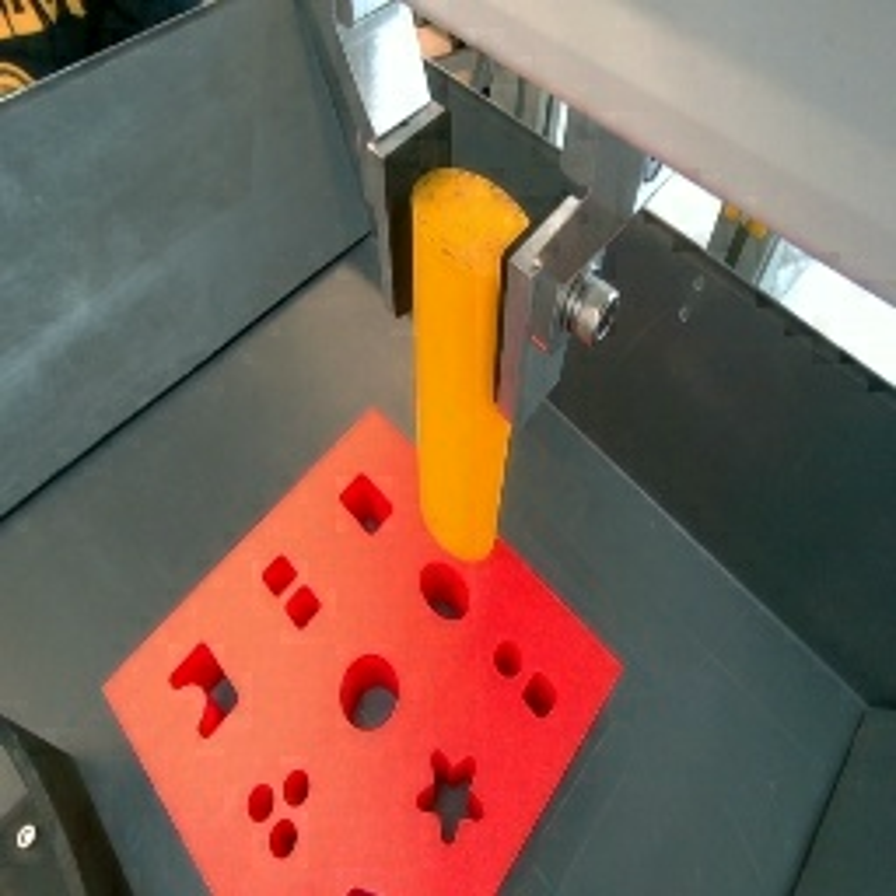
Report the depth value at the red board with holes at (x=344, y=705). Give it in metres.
That's 0.346 metres.
